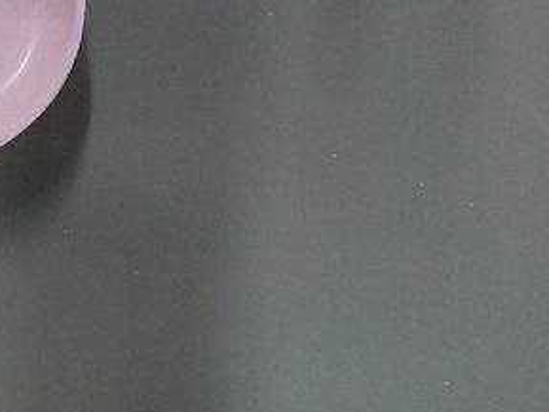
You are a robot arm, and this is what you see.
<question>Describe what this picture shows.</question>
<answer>Part of a pink, rounded dish, probably a bowl, pokes into the top left corner of an otherwise bare, dull grey surface with a few tiny pale specks.</answer>
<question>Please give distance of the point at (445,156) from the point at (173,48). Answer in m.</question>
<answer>0.127</answer>
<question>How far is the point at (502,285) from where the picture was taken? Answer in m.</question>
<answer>0.387</answer>
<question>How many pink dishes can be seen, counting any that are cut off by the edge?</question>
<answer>There is one pink dish, only partly in view.</answer>
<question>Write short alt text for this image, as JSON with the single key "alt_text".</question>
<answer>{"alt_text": "Edge of a pink bowl-like dish on a plain grey surface"}</answer>
